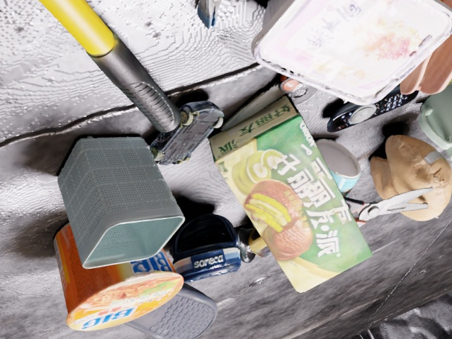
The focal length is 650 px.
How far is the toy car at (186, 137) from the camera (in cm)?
70.8
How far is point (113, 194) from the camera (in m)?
0.640
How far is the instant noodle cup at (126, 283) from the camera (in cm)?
83.1
